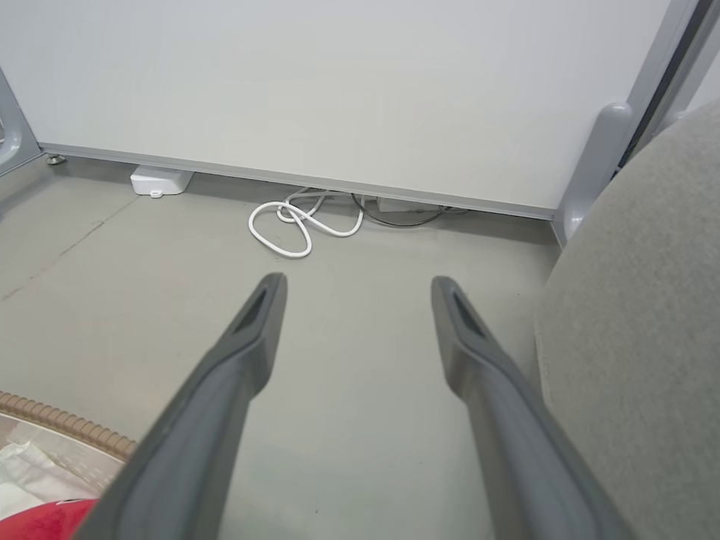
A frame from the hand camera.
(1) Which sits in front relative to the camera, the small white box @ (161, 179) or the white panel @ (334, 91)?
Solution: The white panel is nearer the lens.
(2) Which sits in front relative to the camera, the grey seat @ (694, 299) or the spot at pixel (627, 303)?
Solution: The grey seat @ (694, 299) is nearer the lens.
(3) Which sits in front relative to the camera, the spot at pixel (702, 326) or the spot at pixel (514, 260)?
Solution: The spot at pixel (702, 326) is nearer the lens.
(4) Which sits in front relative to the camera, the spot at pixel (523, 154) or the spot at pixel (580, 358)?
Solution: The spot at pixel (580, 358) is nearer the lens.
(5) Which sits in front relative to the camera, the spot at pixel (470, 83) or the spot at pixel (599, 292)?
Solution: The spot at pixel (599, 292) is nearer the lens.
